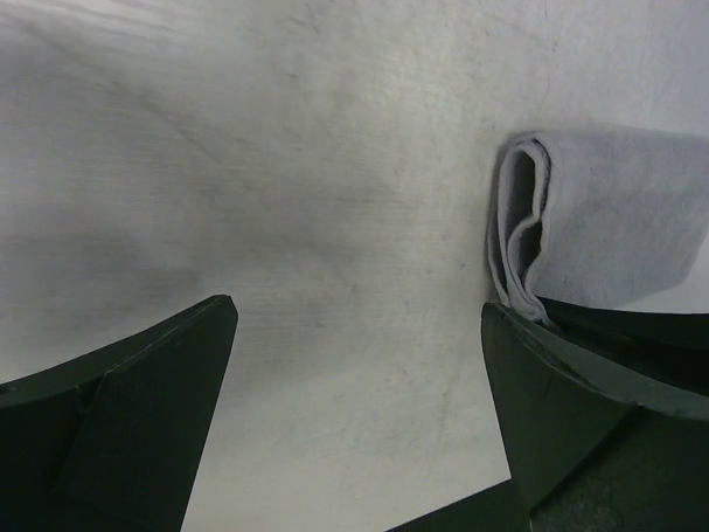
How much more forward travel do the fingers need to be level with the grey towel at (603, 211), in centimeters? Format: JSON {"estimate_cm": 12.0}
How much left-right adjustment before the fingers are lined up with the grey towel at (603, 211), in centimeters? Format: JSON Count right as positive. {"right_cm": 14.6}
